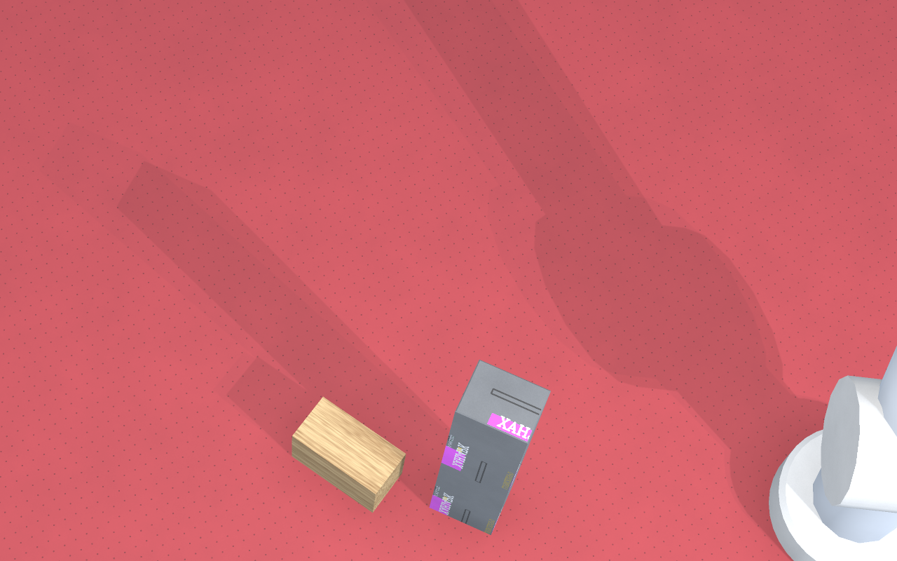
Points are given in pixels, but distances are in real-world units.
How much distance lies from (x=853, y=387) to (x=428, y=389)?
320 millimetres

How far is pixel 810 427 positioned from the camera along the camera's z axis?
4.146ft

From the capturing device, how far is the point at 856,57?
1.407 metres

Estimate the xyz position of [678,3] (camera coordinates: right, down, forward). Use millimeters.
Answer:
(193, -232, 1413)

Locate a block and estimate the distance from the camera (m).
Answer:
[347, 454], 1.176 m

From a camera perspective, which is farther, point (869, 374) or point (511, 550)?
point (869, 374)

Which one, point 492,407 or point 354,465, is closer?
point 492,407

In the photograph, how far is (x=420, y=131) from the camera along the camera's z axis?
4.396 ft

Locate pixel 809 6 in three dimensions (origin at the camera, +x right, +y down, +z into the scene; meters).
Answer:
(0.306, -0.232, 1.424)

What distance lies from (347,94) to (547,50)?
171mm

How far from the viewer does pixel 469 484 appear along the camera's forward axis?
1131 mm

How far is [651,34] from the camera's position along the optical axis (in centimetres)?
139.8

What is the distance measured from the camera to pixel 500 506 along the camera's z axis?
3.755ft

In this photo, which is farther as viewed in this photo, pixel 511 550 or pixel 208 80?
pixel 208 80

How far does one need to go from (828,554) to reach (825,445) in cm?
9.7

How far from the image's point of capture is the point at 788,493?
1203 mm

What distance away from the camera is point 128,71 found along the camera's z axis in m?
1.339
